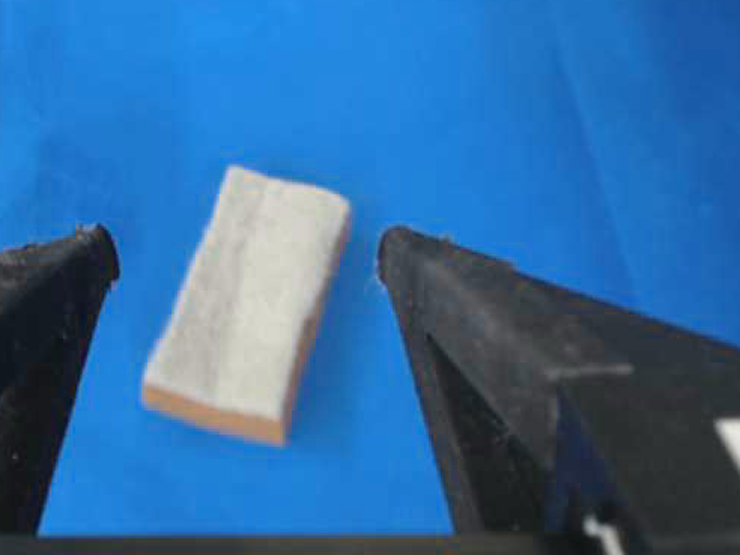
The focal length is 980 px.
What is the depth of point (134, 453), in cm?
38.8
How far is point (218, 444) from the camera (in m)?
0.390
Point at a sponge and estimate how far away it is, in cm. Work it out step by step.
Pixel: (250, 301)
Edges: (208, 429), (282, 180)
Apparent size = sqrt((282 - 208)^2 + (429 - 180)^2) = 260 px
Actual size ≈ 11.1 cm
Depth = focal length * actual size / apparent size = 980 * 11.1 / 260 = 41.8 cm
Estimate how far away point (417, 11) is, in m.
0.508
